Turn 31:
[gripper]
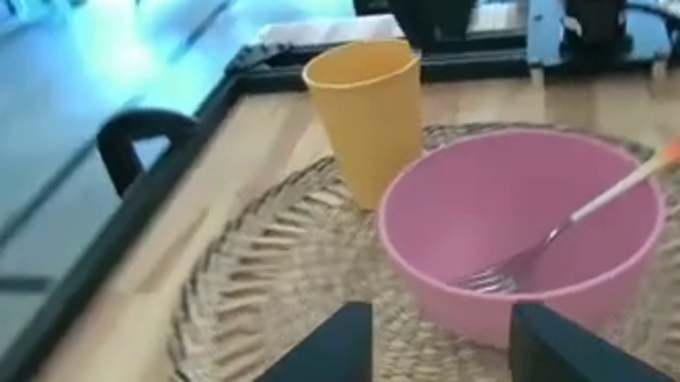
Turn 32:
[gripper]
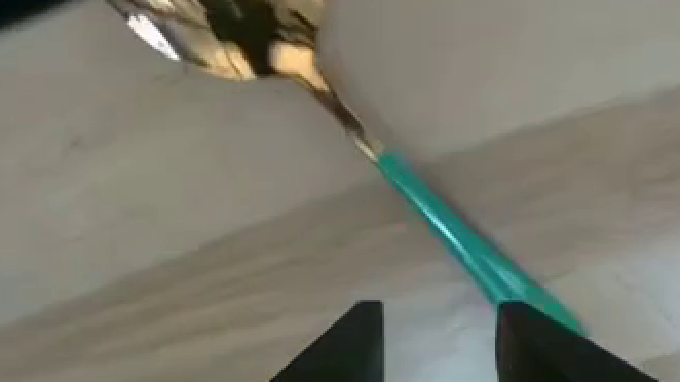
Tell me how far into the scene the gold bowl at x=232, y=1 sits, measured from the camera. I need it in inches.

Approximately 5.3 in.

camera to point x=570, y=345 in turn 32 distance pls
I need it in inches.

Approximately 3.3 in.

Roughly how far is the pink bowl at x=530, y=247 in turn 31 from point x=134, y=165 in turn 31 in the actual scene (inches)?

Approximately 16.0 in.

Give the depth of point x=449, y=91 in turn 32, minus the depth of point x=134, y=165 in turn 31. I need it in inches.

-20.0 in.

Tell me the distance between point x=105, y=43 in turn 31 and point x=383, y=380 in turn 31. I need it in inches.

Approximately 144.4 in.

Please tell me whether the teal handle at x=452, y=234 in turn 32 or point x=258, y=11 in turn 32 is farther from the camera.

The teal handle at x=452, y=234 in turn 32.

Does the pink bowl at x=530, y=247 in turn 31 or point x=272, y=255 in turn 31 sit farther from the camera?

Point x=272, y=255 in turn 31.

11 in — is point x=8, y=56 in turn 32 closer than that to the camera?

Yes.

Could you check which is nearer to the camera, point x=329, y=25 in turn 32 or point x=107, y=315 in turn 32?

Point x=329, y=25 in turn 32.

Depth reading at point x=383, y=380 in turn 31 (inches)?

Approximately 14.6 in.

